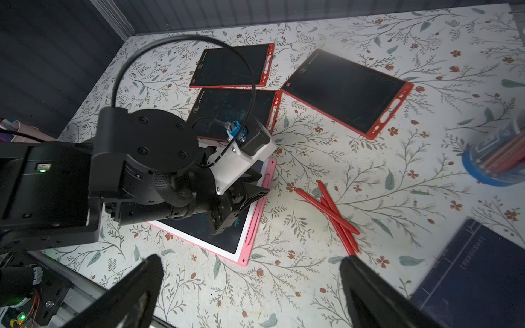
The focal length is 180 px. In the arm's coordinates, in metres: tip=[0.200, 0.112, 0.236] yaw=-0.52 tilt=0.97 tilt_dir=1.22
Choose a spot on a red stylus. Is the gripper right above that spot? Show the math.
Red stylus: pixel (310, 199)
Where the gripper would land: (288, 265)
Gap right in the picture ≈ 0.044 m
Gap up in the picture ≈ 0.093 m
Picture right, in the arm's axes = (cos(yaw), sin(yaw)) = (cos(-0.52), sin(-0.52)) = (0.868, -0.497)
Picture up, in the arm's axes = (-sin(yaw), cos(yaw)) = (0.497, 0.868)
Move = gap right · picture right + gap up · picture up = 0.044 · (0.868, -0.497) + 0.093 · (0.497, 0.868) = (0.084, 0.059) m
New position = tip + move = (0.200, 0.112) + (0.084, 0.059) = (0.284, 0.171) m
Length of the move = √(0.084² + 0.059²) = 0.103 m
Lined up (within 0.02 m)? 0.103 ≥ 0.02, so no
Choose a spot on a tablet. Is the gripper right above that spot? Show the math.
Tablet: pixel (354, 93)
Where the gripper would land: (288, 265)
Gap right in the picture ≈ 0.157 m
Gap up in the picture ≈ 0.295 m
Picture right, in the arm's axes = (cos(yaw), sin(yaw)) = (cos(-0.52), sin(-0.52)) = (0.868, -0.497)
Picture up, in the arm's axes = (-sin(yaw), cos(yaw)) = (0.497, 0.868)
Move = gap right · picture right + gap up · picture up = 0.157 · (0.868, -0.497) + 0.295 · (0.497, 0.868) = (0.283, 0.178) m
New position = tip + move = (0.200, 0.112) + (0.283, 0.178) = (0.483, 0.290) m
Length of the move = √(0.283² + 0.178²) = 0.334 m
Lined up (within 0.02 m)? 0.334 ≥ 0.02, so no
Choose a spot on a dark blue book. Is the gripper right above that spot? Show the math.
Dark blue book: pixel (471, 292)
Where the gripper would land: (288, 265)
Gap right in the picture ≈ 0.216 m
Gap up in the picture ≈ -0.024 m
Picture right, in the arm's axes = (cos(yaw), sin(yaw)) = (cos(-0.52), sin(-0.52)) = (0.868, -0.497)
Picture up, in the arm's axes = (-sin(yaw), cos(yaw)) = (0.497, 0.868)
Move = gap right · picture right + gap up · picture up = 0.216 · (0.868, -0.497) + (-0.024) · (0.497, 0.868) = (0.176, -0.128) m
New position = tip + move = (0.200, 0.112) + (0.176, -0.128) = (0.376, -0.016) m
Length of the move = √(0.176² + (-0.128)²) = 0.218 m
Lined up (within 0.02 m)? 0.218 ≥ 0.02, so no
